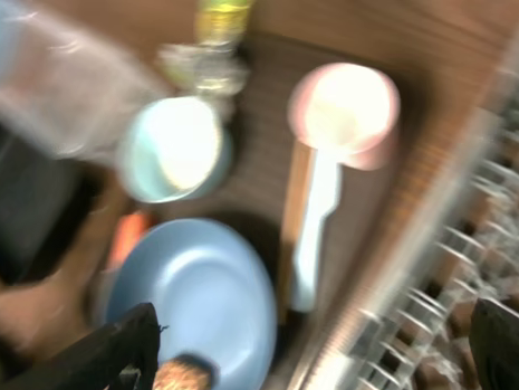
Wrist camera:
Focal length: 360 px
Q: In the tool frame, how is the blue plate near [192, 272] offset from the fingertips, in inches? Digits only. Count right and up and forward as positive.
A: (-5.4, -6.7, 10.2)
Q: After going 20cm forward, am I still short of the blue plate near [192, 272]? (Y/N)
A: Y
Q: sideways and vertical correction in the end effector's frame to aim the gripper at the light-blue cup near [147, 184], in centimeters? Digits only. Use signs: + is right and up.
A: (-19.7, -8.8)
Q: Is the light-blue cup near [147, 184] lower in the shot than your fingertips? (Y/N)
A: N
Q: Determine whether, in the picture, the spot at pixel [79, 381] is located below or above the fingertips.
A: below
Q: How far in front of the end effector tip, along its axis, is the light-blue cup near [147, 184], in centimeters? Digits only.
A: 31.7
